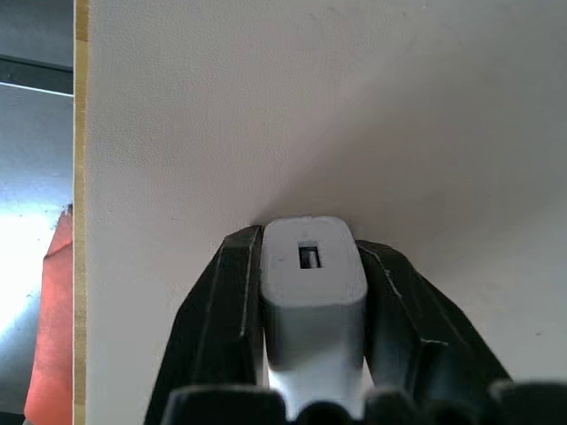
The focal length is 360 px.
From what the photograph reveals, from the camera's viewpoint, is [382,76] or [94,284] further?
[94,284]

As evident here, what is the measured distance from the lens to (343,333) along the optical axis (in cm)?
7.5

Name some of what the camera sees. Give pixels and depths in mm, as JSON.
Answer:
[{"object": "white charger", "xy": [310, 275], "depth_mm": 78}]

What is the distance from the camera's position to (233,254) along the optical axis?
0.254 feet

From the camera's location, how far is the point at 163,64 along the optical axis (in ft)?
0.27

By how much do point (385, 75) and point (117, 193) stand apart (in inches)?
2.97

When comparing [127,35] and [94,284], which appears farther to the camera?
[94,284]

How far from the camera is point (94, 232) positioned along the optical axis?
0.332 feet

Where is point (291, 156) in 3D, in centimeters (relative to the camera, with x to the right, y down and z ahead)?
(0.2, -1.5, 9.3)

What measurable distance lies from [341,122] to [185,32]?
42mm

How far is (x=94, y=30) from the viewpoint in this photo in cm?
8.0

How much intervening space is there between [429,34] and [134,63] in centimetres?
6.9

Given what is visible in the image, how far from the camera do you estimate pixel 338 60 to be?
0.08 m

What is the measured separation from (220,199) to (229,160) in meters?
0.01

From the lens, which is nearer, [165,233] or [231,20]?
[231,20]

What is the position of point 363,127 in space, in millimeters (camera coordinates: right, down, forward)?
(20, -21, 91)

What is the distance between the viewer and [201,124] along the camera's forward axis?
89 millimetres

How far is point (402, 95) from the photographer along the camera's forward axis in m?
0.09
